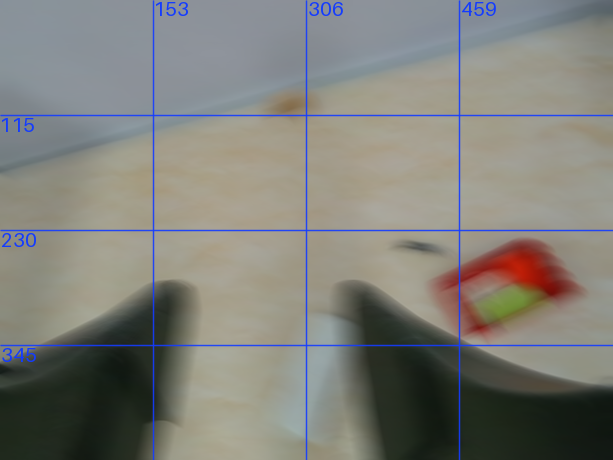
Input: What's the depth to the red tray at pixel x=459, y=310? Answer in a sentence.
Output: From where the picture was taken, the red tray at pixel x=459, y=310 is about 43.3 cm away.
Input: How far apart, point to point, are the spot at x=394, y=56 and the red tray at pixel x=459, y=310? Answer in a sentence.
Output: From the spot at x=394, y=56 to the red tray at pixel x=459, y=310 it is 38.3 cm.
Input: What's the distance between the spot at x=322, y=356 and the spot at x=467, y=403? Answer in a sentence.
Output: The real-world distance between the spot at x=322, y=356 and the spot at x=467, y=403 is approximately 41.6 cm.
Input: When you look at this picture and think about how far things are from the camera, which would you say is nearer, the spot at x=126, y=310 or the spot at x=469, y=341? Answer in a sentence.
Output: Of the spot at x=126, y=310 and the spot at x=469, y=341, the shallower in depth is the spot at x=126, y=310.
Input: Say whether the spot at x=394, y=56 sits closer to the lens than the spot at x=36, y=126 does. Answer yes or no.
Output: yes
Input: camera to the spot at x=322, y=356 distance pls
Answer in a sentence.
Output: In camera coordinates, the spot at x=322, y=356 has a depth of 46.0 cm.
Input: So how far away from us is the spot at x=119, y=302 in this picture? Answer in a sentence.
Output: Measured from the camera, the spot at x=119, y=302 is 59.7 cm away.
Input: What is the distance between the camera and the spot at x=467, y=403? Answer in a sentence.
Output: From where the picture was taken, the spot at x=467, y=403 is about 6.1 cm away.
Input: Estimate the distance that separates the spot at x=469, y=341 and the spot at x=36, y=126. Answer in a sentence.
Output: The vector from the spot at x=469, y=341 to the spot at x=36, y=126 has a length of 80.5 cm.
